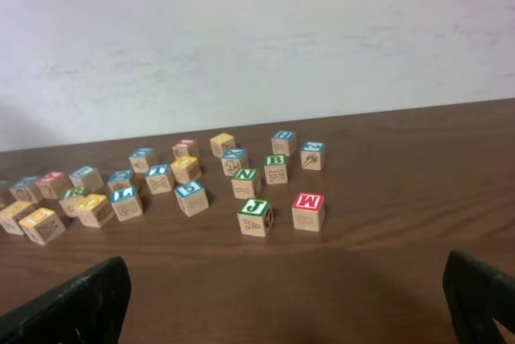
[request] Relative to the gripper, how far over to the left or right is the tan cube at pixel (43, 227), in cm?
[reply] Left by 28.9 centimeters
[request] how far is the tan cube at pixel (43, 227) in front of gripper along the direction its pointing
Give it in cm.
[reply] 23.4 centimeters
[request] quick check: the blue-faced cube at pixel (192, 197) left or right of the tool tip
[reply] Left
